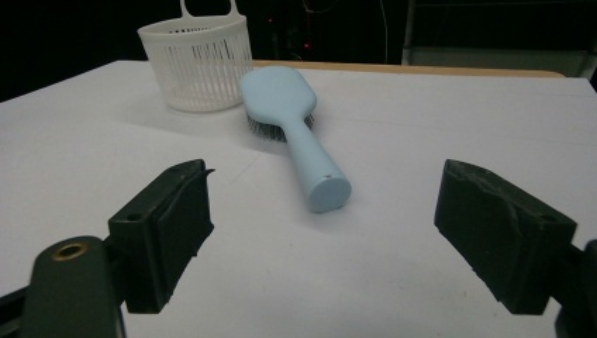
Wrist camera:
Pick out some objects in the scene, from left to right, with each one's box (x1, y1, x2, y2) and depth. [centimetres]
white plastic basket: [138, 0, 252, 111], 34.1 cm
light blue hairbrush: [241, 66, 352, 213], 28.6 cm

